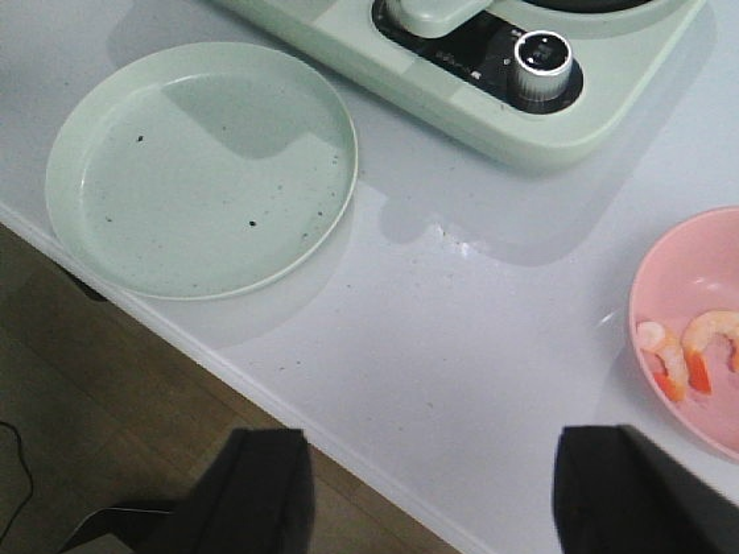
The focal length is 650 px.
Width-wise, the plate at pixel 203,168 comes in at 18.5 cm.
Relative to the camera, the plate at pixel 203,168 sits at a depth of 41.3 cm.
